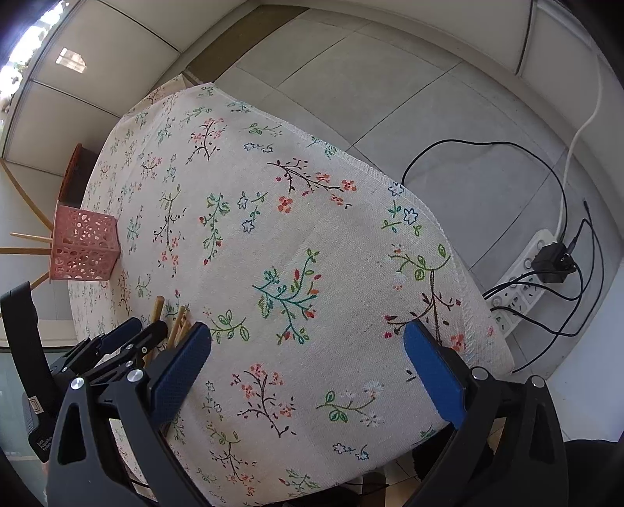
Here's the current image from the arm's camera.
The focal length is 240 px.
(1) If I'm looking through this camera, how far away is the spot at pixel (424, 444) (centimeters)?
Solution: 9.7
(2) dist the spot at pixel (424, 444) to the spot at pixel (237, 317) (centimeters)?
Solution: 14.5
(3) At what distance from the camera does the spot at pixel (299, 117) appear (centimeters)?
Solution: 46.5
